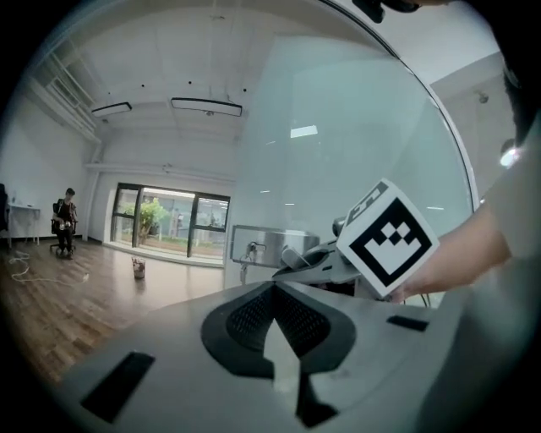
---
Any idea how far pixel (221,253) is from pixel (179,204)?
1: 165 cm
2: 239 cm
1: 165 cm
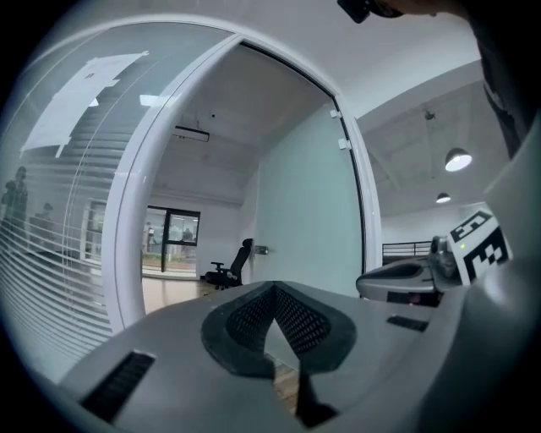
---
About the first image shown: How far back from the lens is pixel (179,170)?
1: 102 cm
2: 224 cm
2: 224 cm
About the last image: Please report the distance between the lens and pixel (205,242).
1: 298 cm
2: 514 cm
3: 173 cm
1: 298 cm
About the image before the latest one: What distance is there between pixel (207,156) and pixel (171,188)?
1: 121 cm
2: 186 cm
1: 121 cm
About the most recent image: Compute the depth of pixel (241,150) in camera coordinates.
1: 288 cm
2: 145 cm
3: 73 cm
1: 288 cm
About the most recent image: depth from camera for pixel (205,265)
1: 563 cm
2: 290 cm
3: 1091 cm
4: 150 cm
2: 290 cm
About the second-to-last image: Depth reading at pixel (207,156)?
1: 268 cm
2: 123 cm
1: 268 cm
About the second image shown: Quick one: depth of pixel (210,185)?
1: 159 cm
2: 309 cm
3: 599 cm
2: 309 cm
